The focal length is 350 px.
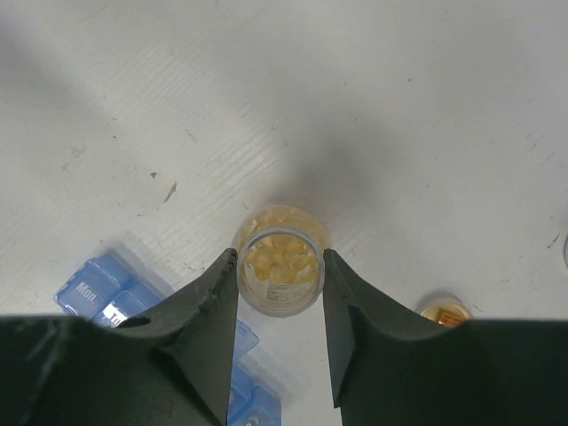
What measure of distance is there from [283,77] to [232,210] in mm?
94

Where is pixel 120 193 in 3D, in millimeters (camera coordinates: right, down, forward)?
(-113, -15, 234)

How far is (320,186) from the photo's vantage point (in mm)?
233

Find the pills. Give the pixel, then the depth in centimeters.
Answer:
(280, 259), 14.1 centimeters

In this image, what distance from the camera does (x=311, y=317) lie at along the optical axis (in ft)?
0.808

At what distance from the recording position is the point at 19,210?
0.236 m

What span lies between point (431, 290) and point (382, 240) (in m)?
0.051

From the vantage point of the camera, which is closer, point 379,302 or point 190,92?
point 379,302

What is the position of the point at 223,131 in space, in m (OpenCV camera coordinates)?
(-0.041, -0.055, 0.228)

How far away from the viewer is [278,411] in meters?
0.241

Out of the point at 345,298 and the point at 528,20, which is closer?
the point at 345,298

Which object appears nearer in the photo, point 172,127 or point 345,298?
point 345,298

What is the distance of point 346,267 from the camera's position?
0.384 ft

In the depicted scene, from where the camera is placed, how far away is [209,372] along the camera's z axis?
82mm

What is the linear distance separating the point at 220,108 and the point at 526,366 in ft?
0.726

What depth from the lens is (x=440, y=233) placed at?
0.237m

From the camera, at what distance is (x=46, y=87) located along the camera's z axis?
0.224m

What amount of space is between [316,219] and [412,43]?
0.423ft
